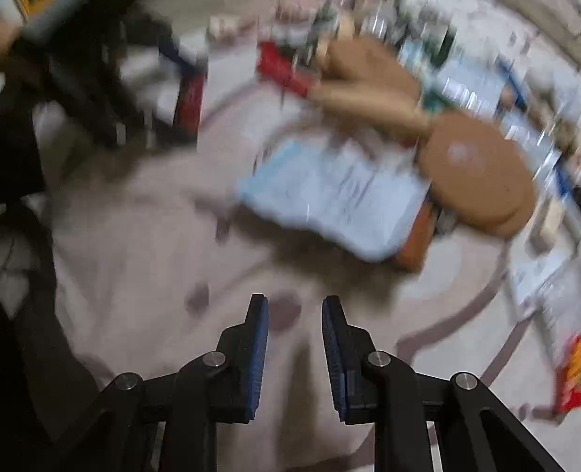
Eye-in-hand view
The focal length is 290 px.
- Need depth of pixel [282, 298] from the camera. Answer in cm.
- 16 cm
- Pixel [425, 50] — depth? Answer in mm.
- 256 mm
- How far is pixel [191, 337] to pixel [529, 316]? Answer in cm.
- 23 cm
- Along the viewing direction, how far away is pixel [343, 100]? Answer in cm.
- 19 cm
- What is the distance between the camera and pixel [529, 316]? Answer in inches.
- 6 in
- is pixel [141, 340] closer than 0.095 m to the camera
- No
